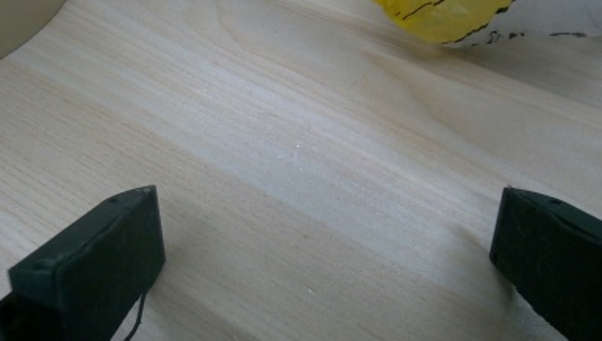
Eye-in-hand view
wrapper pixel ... column 494, row 11
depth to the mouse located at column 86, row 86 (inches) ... Not in view
